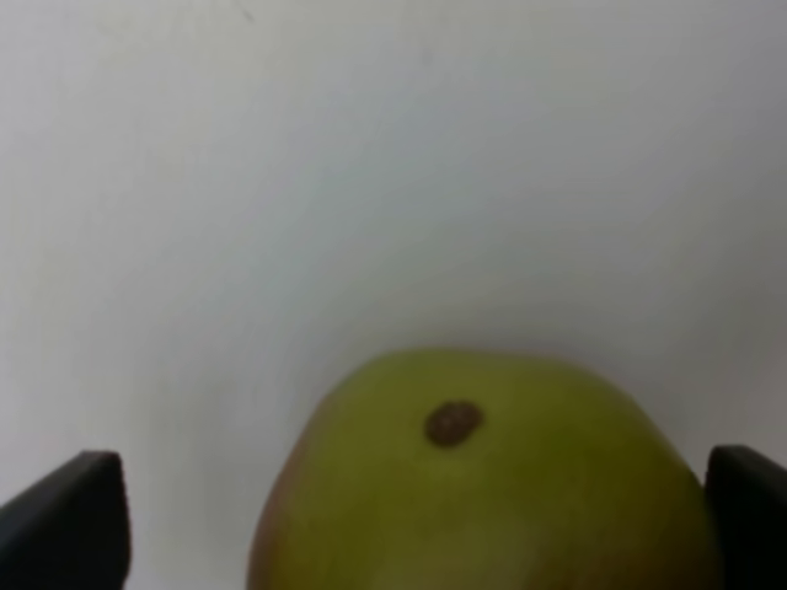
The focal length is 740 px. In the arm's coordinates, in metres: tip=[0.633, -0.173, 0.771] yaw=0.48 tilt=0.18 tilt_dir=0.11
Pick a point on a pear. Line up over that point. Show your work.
Pear: pixel (480, 481)
Where the gripper would land: (389, 388)
Offset right in the image ≈ 0.003 m
Offset up in the image ≈ 0.017 m, ignoring height (the point only appears below the landing spot because of the viewpoint)
Image right, in the arm's axes = (cos(yaw), sin(yaw)) = (cos(0.48), sin(0.48)) = (0.887, 0.462)
Image up, in the arm's axes = (-sin(yaw), cos(yaw)) = (-0.462, 0.887)
Move = offset right * image right + offset up * image up = 0.003 * (0.887, 0.462) + 0.017 * (-0.462, 0.887) = (-0.005, 0.016) m
New position = tip + move = (0.633, -0.173) + (-0.005, 0.016) = (0.628, -0.157) m
Length of the move = sqrt((-0.005)^2 + 0.016^2) = 0.017 m
Already lined up (within 0.02 m)? 0.017 < 0.02, so yes
